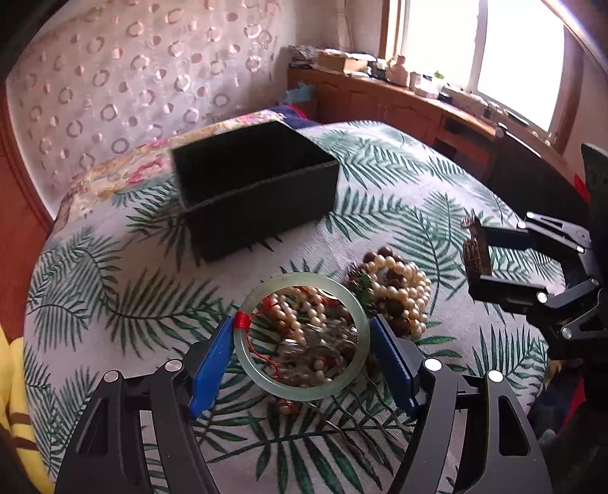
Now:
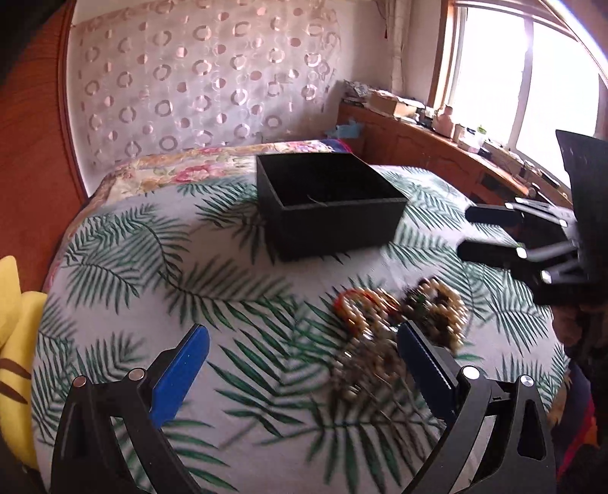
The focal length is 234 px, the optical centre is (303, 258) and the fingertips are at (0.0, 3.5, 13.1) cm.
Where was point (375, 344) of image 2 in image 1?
[311, 346]
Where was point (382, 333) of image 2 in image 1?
[320, 331]
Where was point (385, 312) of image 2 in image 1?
[322, 304]
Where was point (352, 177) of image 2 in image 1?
[278, 149]
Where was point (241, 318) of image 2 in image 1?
[172, 335]
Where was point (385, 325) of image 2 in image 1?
[322, 320]
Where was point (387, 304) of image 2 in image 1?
[324, 294]
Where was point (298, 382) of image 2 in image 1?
[233, 397]
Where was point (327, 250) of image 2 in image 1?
[253, 239]
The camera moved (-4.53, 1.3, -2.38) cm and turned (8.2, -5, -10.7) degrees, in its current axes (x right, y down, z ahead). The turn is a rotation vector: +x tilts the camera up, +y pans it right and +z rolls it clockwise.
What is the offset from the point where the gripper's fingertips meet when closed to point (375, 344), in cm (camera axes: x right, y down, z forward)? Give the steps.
Same point in image 1: (311, 346)
Lens distortion: too large to triangulate
Depth by eye ≈ 13.7 cm
Right of the camera ≈ 4.6 cm
Down from the camera ≈ 5.5 cm
Offset = (right, down, depth) − fingertips = (4.6, 5.5, 13.7) − (0.0, 3.5, 13.1) = (4.6, 2.0, 0.6) cm
Between the fingers? no
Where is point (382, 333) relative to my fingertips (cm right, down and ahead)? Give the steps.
Same point in image 1: (320, 331)
Lens distortion: too large to triangulate
Depth by eye ≈ 14.0 cm
Right of the camera ≈ 5.1 cm
Down from the camera ≈ 4.9 cm
Offset = (right, down, depth) − fingertips = (5.1, 4.9, 14.0) − (0.0, 3.5, 13.1) = (5.1, 1.4, 0.9) cm
Between the fingers? no
